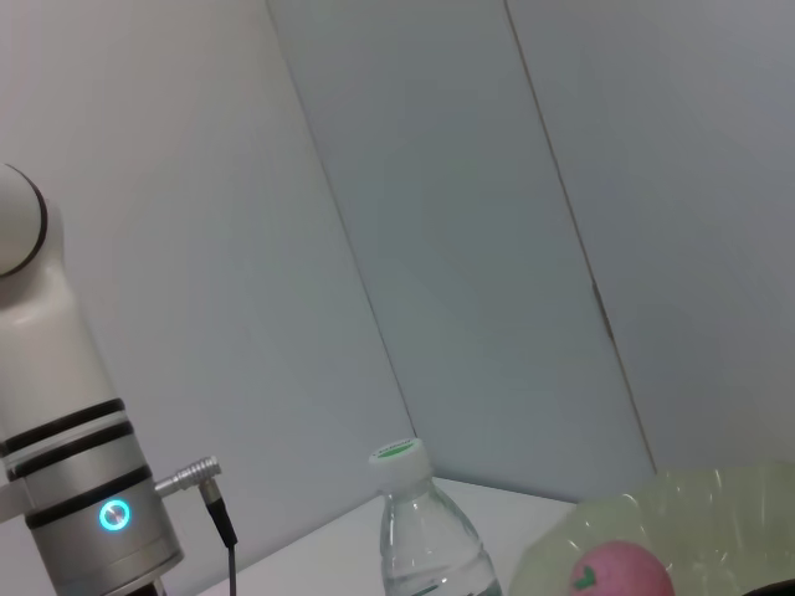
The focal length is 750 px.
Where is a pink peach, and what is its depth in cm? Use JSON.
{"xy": [621, 575], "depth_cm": 44.7}
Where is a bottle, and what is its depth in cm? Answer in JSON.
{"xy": [422, 540], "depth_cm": 40.2}
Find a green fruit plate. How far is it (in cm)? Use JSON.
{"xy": [721, 509], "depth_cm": 52.1}
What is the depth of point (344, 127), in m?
0.83
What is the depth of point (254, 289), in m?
0.86
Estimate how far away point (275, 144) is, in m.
0.89
